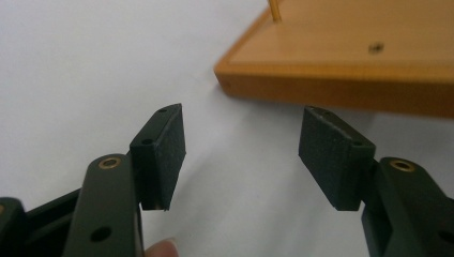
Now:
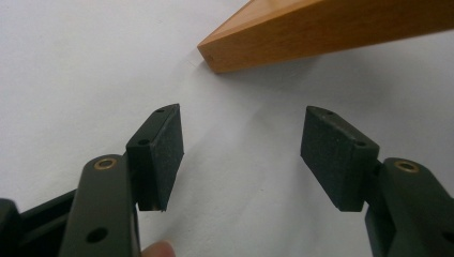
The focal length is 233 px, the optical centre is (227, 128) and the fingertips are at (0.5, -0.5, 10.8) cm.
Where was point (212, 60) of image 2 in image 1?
[228, 85]
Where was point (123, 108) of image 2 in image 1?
[130, 118]
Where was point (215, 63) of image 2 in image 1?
[231, 88]
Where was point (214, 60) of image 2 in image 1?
[231, 86]
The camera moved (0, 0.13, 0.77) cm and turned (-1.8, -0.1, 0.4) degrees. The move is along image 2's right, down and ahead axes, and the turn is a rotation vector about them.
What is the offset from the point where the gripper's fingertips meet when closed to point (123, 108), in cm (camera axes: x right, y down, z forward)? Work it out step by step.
Match in image 1: (130, 118)
Lens distortion: small
With the camera's turn undone = (130, 118) rotated by (1.8, 0.1, -0.4) degrees = (130, 111)
Parallax in x = 130 - 123 = 7 px, too small to triangulate
Depth by eye ≈ 13.3 cm
Right of the camera = (x - centre x) · depth / focal length = (123 - 227) · 13.3 / 233 = -5.9 cm
Down from the camera = (y - centre y) · depth / focal length = (108 - 128) · 13.3 / 233 = -1.1 cm
Offset = (right, down, depth) - fingertips = (-5.9, -1.1, 13.3) - (0.5, -0.5, 10.8) = (-6.4, -0.6, 2.5) cm
Would the fingertips close on that exact spot? no
